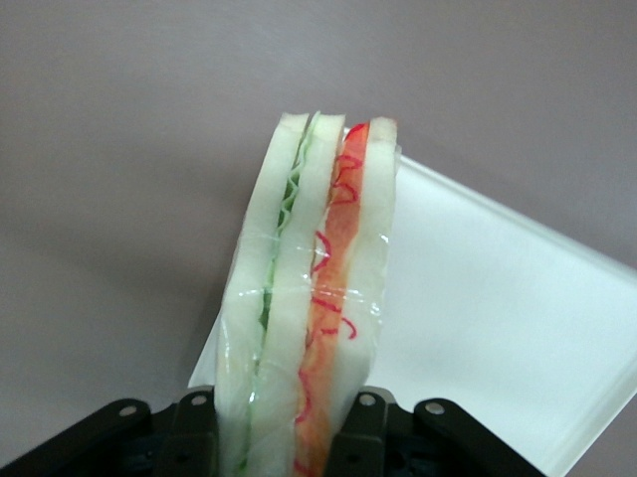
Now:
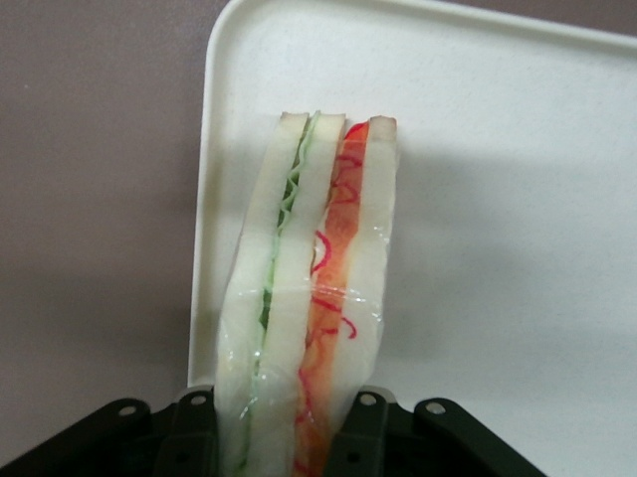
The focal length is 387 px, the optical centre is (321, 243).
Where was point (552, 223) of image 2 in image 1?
[452, 287]
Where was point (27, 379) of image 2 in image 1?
[80, 318]
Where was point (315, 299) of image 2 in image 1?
moved
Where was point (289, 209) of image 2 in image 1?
moved
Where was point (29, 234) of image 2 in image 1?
[125, 219]
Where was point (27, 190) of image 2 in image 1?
[136, 192]
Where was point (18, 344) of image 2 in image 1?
[84, 292]
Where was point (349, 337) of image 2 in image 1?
moved
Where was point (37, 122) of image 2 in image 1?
[161, 153]
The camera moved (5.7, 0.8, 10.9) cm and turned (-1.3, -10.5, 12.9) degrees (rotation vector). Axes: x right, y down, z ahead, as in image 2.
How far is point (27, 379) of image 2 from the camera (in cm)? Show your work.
In image 1: (80, 318)
Lens distortion: small
With the camera's turn undone = (80, 318) rotated by (1.3, 10.5, -12.9) degrees = (189, 343)
Parallax in x = 189 − 27 = 162 px
Pixels from centre = 189 − 321 = -132 px
Depth = (focal length × move right − pixels from centre × move ahead) / parallax = (387 × 5.7 − (-132) × 10.9) / 162 = (2205.9 − (-1438.8)) / 162 = 3644.7 / 162 = 22.5 cm
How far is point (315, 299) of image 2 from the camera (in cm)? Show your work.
In image 1: it moved, so can't triangulate
Estimated depth ≈ 11.6 cm
